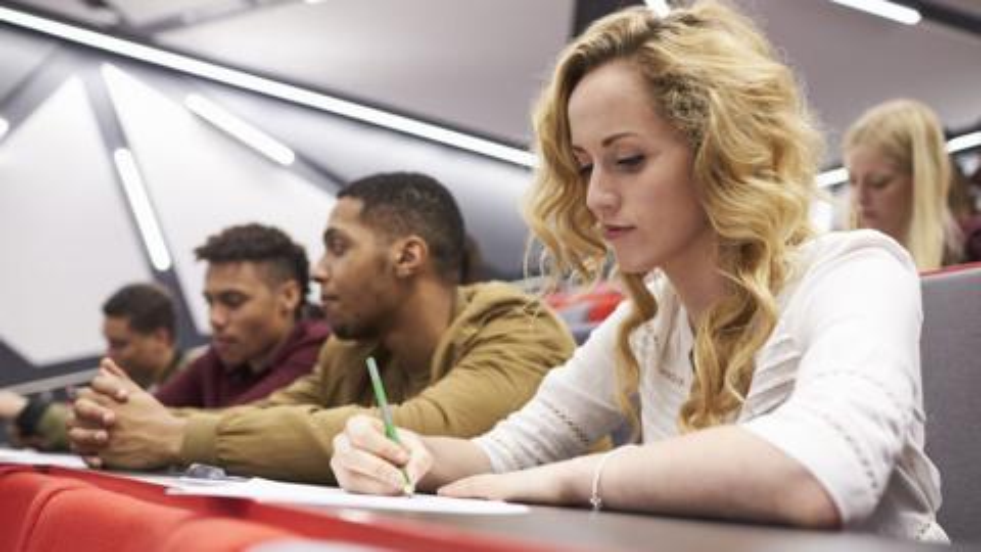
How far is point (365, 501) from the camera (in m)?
0.738
